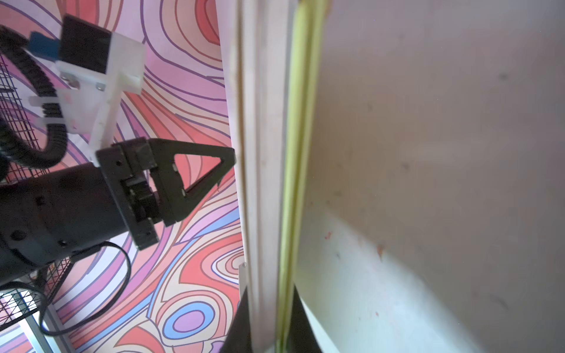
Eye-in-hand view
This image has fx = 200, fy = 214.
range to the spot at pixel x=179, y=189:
0.174 m.
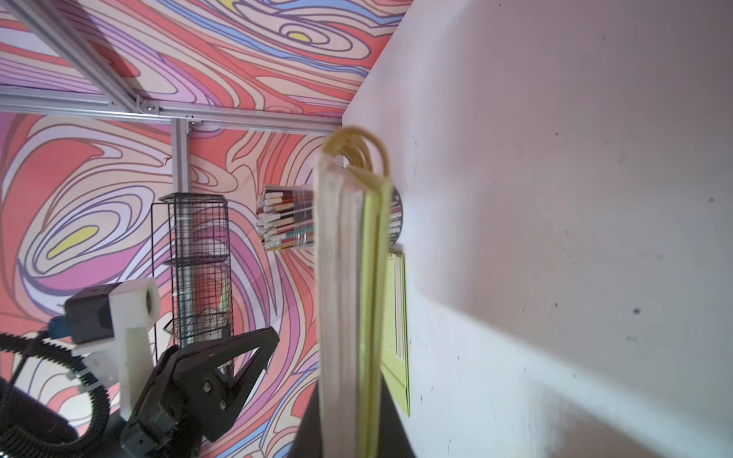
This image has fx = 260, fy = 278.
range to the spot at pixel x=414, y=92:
0.341 m.
